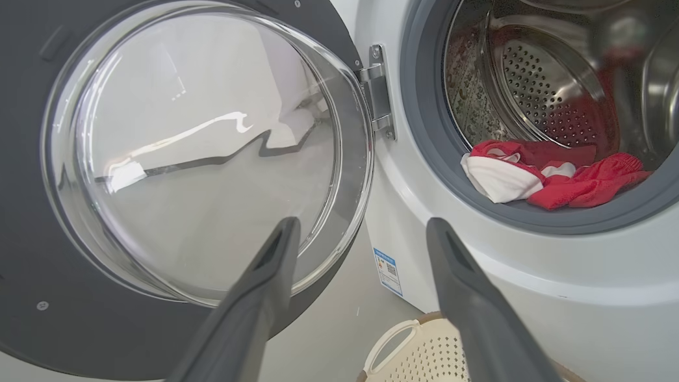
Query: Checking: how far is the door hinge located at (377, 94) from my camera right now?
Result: 44 centimeters.
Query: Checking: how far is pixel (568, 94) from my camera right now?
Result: 56 centimeters.
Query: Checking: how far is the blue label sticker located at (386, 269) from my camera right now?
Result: 66 centimeters.
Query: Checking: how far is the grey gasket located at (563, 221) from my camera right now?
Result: 32 centimeters.
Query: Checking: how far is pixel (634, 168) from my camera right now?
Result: 33 centimeters.
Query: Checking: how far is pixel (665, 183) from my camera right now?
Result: 23 centimeters.
